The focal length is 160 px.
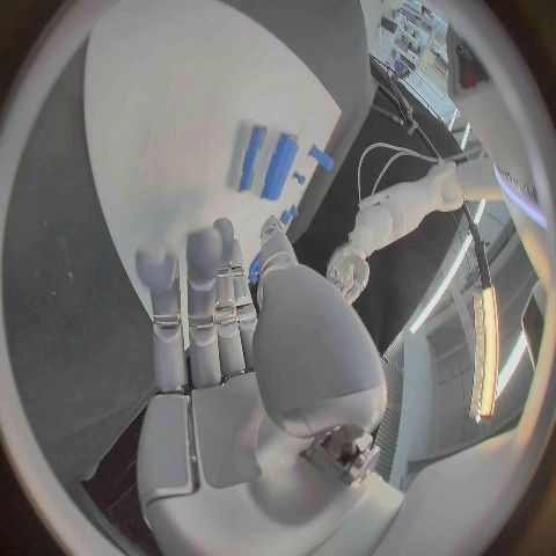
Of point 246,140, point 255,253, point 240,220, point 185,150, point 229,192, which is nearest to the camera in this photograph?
point 185,150

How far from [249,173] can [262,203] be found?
0.089 m

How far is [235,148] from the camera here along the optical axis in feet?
0.393

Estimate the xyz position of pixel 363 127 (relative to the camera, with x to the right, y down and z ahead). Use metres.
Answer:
(0.395, -0.523, 0.493)

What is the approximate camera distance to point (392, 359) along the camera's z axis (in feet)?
4.325

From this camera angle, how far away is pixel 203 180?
0.113 m

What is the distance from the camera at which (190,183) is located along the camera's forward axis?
0.104 metres

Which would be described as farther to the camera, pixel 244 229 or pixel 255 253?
pixel 255 253

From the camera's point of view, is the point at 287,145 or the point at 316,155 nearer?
the point at 287,145

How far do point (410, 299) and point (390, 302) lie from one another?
15.3 cm

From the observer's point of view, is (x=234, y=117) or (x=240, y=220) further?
(x=240, y=220)

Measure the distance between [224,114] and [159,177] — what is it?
0.060m

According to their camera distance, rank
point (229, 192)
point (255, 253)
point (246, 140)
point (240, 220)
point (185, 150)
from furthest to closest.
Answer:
point (255, 253)
point (240, 220)
point (229, 192)
point (246, 140)
point (185, 150)

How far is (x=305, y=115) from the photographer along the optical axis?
0.164 m

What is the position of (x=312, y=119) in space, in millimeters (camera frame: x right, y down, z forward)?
(59, -189, 184)

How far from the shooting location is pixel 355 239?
0.356 metres

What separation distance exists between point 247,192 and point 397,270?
3.507 ft

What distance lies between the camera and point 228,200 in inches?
6.30

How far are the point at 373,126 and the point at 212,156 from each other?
758 millimetres

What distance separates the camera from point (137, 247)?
9.1 centimetres

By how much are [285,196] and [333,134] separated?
0.191 m

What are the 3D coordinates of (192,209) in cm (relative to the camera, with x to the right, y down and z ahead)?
(-7.1, -4.8, 12.3)

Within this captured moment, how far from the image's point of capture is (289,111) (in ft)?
0.455
